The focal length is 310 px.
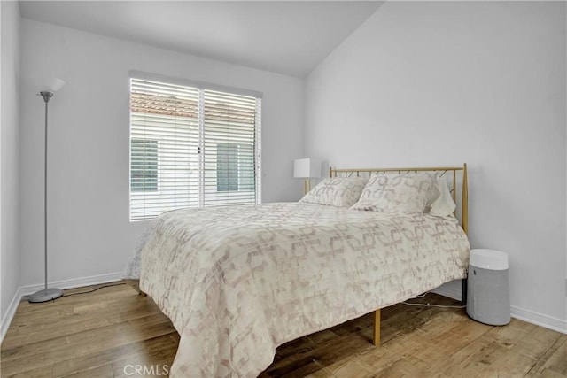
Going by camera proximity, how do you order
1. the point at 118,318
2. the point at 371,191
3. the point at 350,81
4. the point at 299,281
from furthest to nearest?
the point at 350,81
the point at 371,191
the point at 118,318
the point at 299,281

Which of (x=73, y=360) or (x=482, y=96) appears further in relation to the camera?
(x=482, y=96)

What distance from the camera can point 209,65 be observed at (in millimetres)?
3670

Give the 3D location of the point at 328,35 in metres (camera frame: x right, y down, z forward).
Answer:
(0.53, -1.81, 3.66)

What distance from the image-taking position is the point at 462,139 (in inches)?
104

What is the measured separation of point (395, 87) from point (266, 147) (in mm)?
1747

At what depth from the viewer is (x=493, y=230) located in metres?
2.48

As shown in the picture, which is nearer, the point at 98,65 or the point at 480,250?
the point at 480,250

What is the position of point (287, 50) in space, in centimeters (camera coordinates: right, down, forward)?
(5, -170, 379)

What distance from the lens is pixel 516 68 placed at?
91.4 inches

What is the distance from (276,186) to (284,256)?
108 inches

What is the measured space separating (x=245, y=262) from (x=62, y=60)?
2803 mm

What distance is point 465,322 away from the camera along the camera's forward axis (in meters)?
2.23

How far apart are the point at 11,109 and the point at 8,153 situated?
14.4 inches

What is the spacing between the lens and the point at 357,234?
1843 mm

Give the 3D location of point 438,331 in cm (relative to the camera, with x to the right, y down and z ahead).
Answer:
(105, 96, 210)

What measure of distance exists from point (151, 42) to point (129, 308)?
2590 mm

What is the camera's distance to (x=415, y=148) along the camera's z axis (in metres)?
3.03

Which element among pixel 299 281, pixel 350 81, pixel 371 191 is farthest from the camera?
pixel 350 81

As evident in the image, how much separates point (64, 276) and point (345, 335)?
8.48 feet

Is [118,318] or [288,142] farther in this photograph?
[288,142]

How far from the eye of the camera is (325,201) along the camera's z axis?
317 cm

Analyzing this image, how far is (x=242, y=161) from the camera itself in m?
4.00
